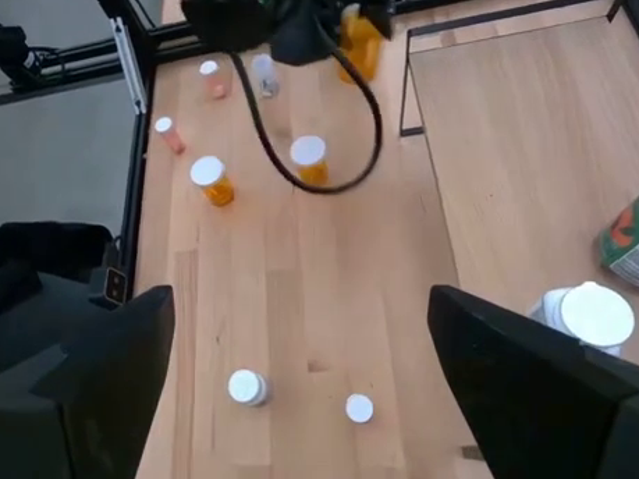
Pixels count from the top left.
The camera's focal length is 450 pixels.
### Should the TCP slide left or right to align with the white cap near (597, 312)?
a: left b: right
b: right

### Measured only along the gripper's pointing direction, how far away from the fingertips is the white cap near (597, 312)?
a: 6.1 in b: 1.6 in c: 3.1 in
a: 6.1 in

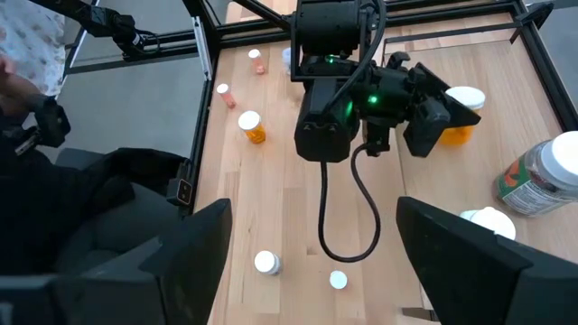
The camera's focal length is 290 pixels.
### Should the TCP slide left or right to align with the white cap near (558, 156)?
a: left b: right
b: right

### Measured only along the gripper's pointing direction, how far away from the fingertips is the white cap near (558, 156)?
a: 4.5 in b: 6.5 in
b: 6.5 in

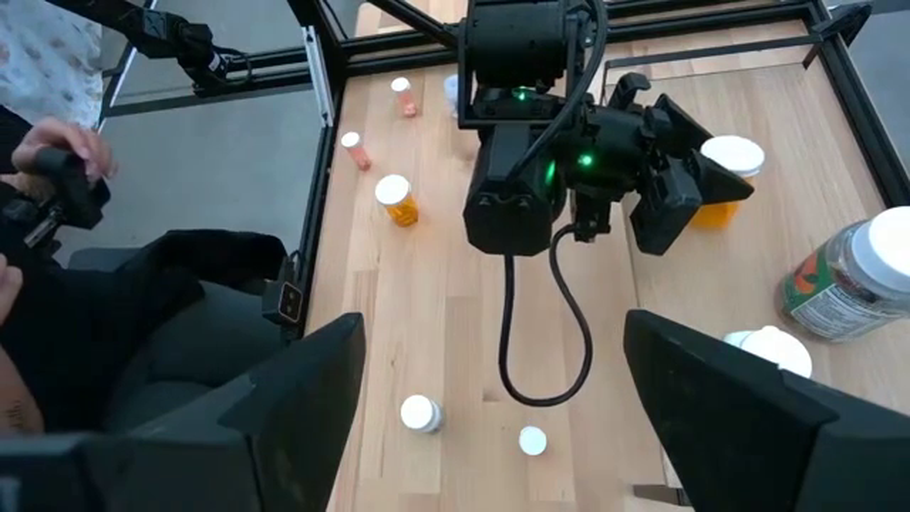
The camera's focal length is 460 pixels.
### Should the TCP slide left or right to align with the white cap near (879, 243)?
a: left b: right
b: right

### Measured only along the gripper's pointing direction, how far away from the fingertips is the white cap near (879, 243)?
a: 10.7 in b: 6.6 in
b: 6.6 in

